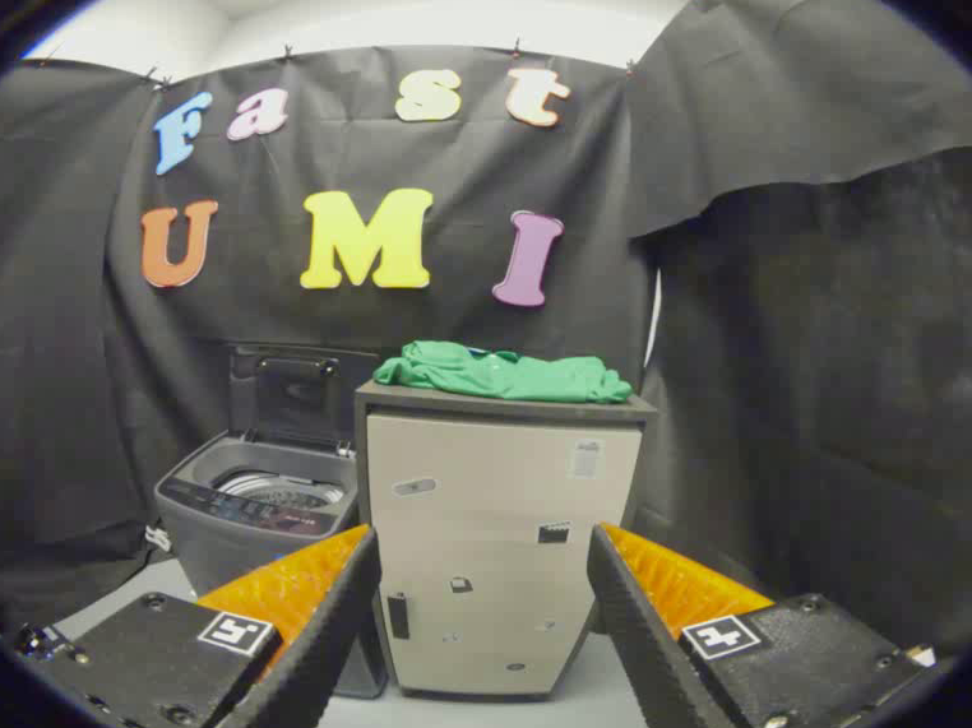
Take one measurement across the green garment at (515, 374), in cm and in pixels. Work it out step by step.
Actual size ≈ 34.1 cm
Edge pixels: (384, 361), (632, 386)
Size in pixels = sqrt((632 - 384)^2 + (386 - 361)^2) = 249 px
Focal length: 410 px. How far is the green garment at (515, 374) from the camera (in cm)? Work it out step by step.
Depth = focal length * actual size / size in pixels = 410 * 34.1 / 249 = 56.1 cm
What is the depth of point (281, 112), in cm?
92.2
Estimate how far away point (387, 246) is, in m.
1.031
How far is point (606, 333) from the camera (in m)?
1.107
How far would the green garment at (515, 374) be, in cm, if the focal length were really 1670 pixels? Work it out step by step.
Depth = focal length * actual size / size in pixels = 1670 * 34.1 / 249 = 228.7 cm
